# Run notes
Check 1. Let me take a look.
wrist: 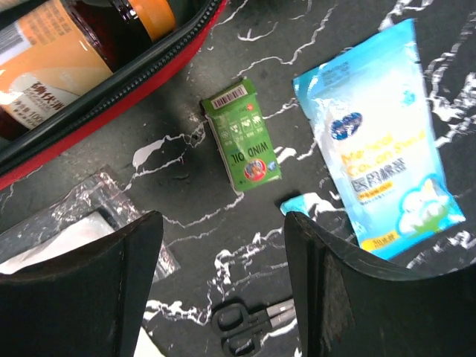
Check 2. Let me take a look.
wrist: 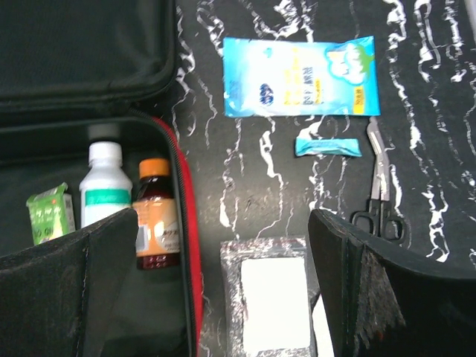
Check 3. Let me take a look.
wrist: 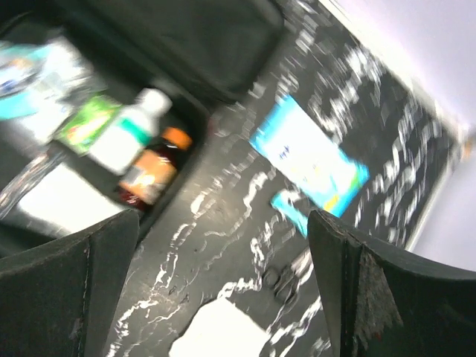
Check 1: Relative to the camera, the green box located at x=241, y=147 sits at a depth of 19 cm.
